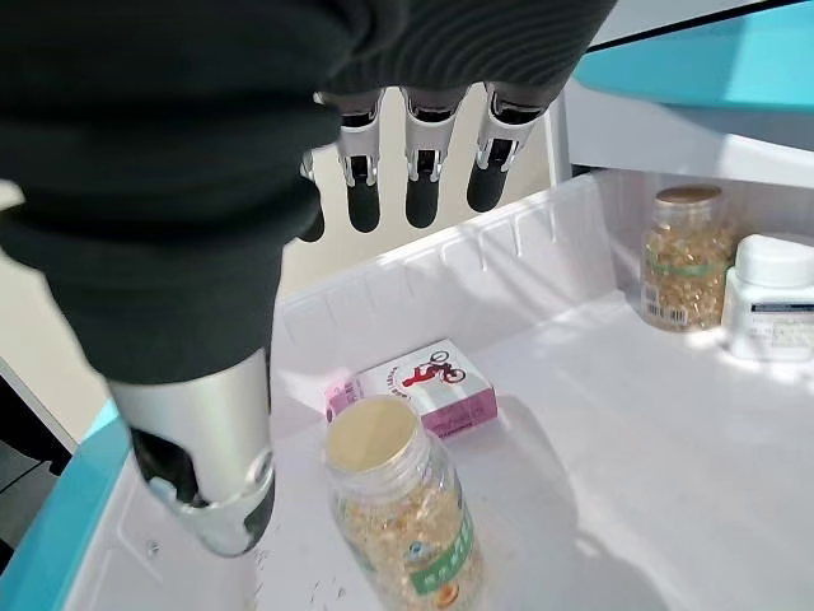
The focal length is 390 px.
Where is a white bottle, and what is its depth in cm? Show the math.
Location: (771, 299)
Edge pixels: (768, 236), (768, 360)
Span in the image = 360 - 236 = 124 px
Actual span: about 7.0 cm
Distance = focal length * actual span / span in the image = 390 * 7.0 / 124 = 22.0 cm
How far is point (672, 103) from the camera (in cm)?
22.1
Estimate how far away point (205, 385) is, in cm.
6.0
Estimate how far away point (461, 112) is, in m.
0.51
